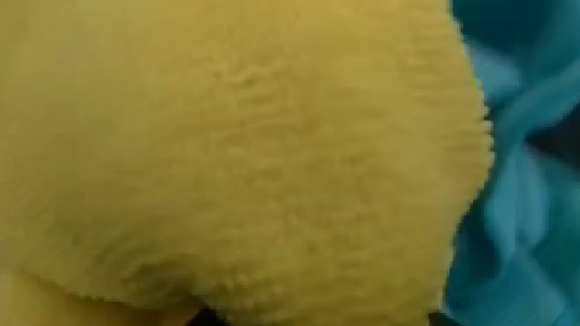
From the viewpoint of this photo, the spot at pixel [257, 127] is 6.6 cm away.
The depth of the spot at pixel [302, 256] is 6.6 cm.
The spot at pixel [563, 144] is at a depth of 25.5 cm.
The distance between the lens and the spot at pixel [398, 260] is 6.6 cm.
